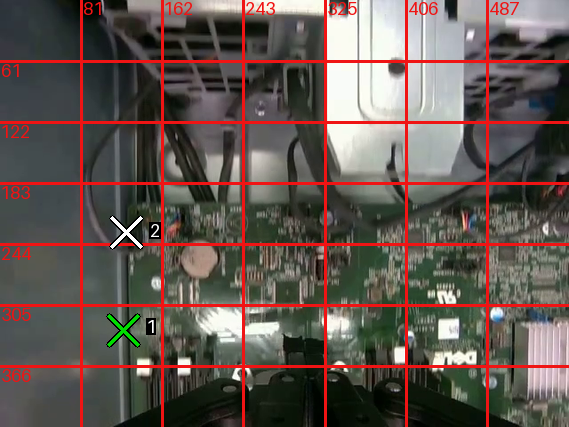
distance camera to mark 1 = 19.3 centimetres
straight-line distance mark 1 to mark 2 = 5.4 centimetres
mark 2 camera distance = 19.3 centimetres
